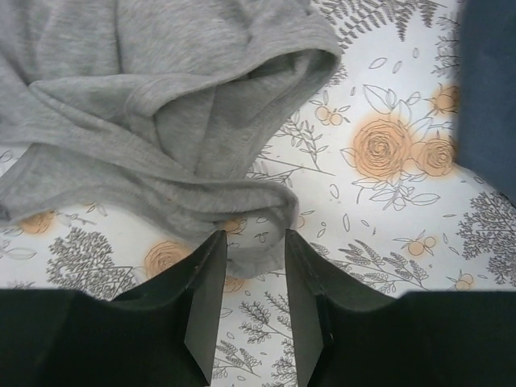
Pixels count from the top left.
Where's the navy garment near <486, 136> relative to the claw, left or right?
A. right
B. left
A
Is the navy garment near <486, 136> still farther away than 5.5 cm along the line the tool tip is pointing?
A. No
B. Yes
B
